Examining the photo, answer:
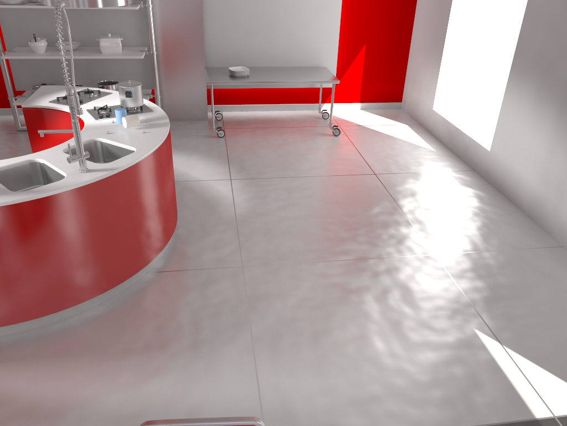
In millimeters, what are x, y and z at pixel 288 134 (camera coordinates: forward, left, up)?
(6087, -65, 971)

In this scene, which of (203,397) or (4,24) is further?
(4,24)

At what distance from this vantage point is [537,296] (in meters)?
3.41

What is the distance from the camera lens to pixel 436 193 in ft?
15.6

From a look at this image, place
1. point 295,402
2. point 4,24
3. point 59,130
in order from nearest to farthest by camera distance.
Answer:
point 295,402
point 59,130
point 4,24

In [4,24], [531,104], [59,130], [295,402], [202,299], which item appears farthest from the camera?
[4,24]

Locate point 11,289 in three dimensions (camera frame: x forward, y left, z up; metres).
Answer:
(2.78, 1.54, -0.43)

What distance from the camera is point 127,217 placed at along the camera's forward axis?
3.12 meters

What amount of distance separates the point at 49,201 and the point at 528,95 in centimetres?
394

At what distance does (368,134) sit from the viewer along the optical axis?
6171mm

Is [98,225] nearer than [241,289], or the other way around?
[98,225]

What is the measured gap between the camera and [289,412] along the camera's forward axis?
2.52 metres

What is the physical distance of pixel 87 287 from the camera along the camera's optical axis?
10.00ft

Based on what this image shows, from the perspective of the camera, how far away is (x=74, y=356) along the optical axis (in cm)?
280

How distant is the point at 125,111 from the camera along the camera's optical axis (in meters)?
3.56

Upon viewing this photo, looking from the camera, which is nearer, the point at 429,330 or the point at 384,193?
the point at 429,330

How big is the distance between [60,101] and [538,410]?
4.01 m

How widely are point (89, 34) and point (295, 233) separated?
375cm

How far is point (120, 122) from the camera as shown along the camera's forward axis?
11.7ft

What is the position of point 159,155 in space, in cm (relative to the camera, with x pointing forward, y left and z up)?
(336, 85, 39)

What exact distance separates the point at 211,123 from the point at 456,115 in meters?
3.06

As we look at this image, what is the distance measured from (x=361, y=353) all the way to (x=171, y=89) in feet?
14.7

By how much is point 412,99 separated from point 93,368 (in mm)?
5491
